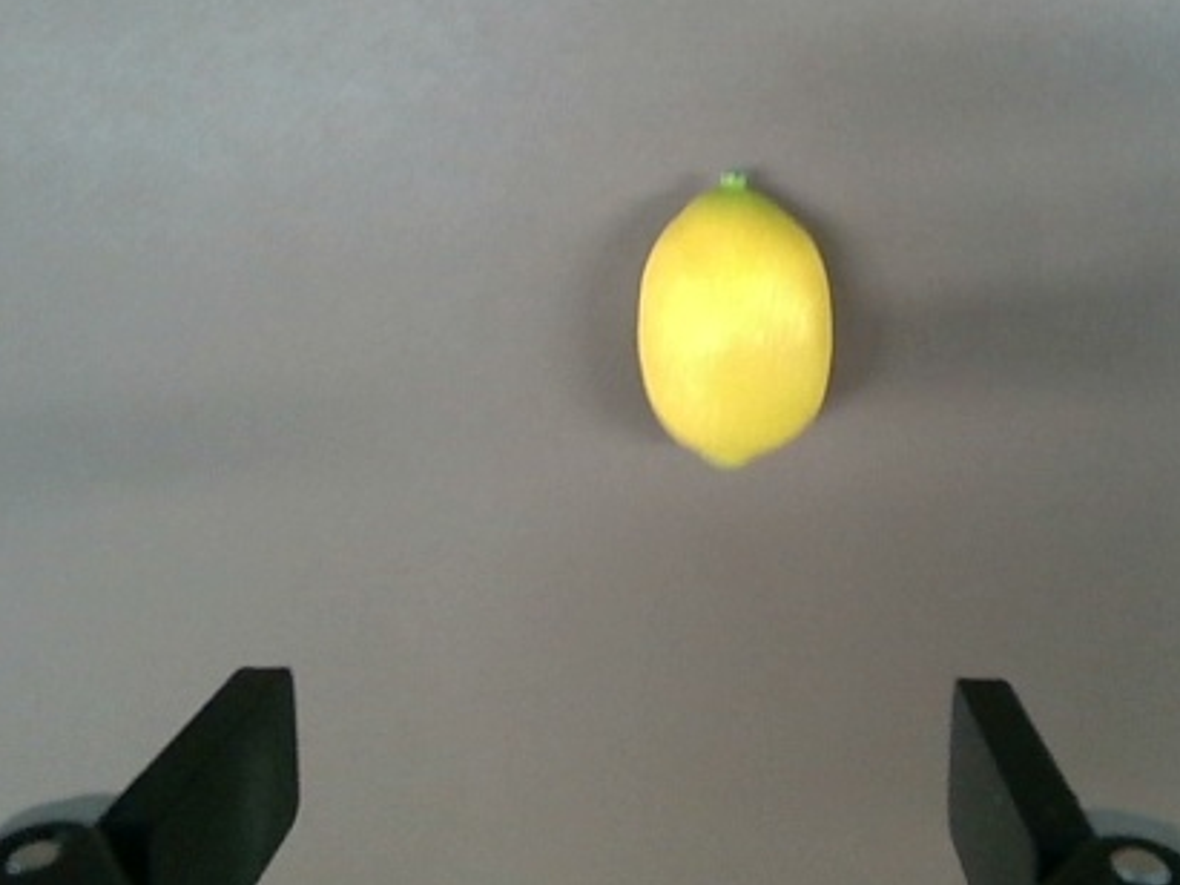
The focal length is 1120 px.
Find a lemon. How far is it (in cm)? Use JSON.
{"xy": [733, 326], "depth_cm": 33.7}
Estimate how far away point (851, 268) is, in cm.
39.1
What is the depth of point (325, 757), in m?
0.428
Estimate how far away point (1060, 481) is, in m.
0.406
